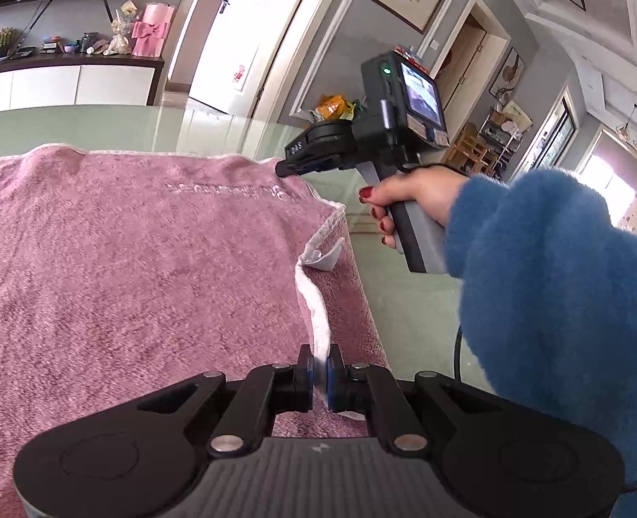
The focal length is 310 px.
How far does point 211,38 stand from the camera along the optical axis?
1.987m

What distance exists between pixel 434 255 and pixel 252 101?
2.227 m

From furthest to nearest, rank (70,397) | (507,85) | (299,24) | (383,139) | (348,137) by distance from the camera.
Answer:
(507,85) > (299,24) > (348,137) > (383,139) > (70,397)

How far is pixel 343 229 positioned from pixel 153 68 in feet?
4.550

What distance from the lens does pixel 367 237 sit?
321mm

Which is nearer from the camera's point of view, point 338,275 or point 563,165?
point 338,275

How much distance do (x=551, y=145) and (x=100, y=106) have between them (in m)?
4.362

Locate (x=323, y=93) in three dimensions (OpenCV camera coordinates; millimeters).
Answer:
(34, -1154, 1980)

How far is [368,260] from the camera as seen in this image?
283 millimetres

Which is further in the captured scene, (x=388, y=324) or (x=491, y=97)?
(x=491, y=97)

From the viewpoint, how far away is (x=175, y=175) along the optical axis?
263 millimetres

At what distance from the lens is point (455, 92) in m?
2.756

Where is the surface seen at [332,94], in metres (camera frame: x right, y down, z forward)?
(0.095, -1.166, 2.003)

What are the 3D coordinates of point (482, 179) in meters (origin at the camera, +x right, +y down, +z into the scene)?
(0.104, -0.052, 0.176)

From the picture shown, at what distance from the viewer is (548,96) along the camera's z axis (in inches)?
96.58

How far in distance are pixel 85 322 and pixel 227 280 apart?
91 millimetres

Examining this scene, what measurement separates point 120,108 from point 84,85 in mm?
1088

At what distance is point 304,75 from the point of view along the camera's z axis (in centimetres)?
182.5

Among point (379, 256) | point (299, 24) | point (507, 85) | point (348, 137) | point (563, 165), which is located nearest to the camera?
point (348, 137)

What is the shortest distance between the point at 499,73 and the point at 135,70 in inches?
128.36

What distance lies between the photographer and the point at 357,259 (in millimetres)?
278

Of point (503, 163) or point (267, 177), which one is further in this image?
point (503, 163)

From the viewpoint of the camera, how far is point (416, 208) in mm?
229
